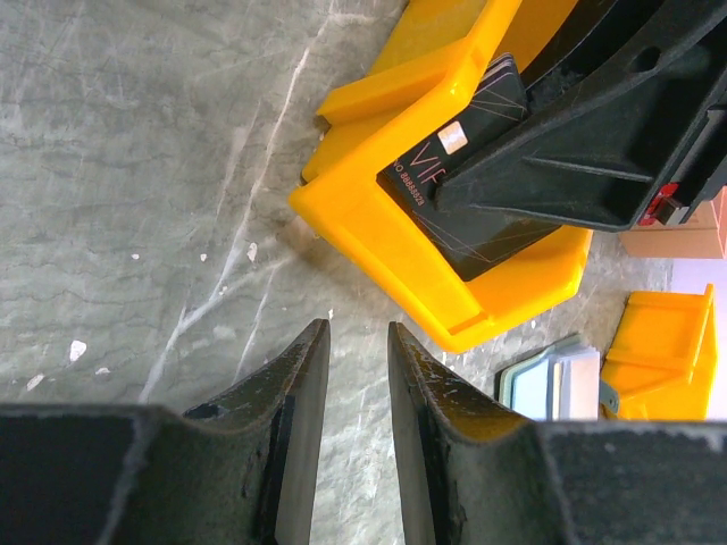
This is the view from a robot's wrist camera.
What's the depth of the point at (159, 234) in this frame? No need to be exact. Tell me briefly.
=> Roughly 6 inches.
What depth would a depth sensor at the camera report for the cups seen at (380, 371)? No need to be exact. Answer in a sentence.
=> This photo doesn't show any cups.
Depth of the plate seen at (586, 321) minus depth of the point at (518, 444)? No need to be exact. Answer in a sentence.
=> The camera can't see the plate from here.
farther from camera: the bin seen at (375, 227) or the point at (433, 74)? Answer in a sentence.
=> It would be the bin seen at (375, 227).
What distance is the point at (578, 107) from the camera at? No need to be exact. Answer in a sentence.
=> I'd say 6 inches.
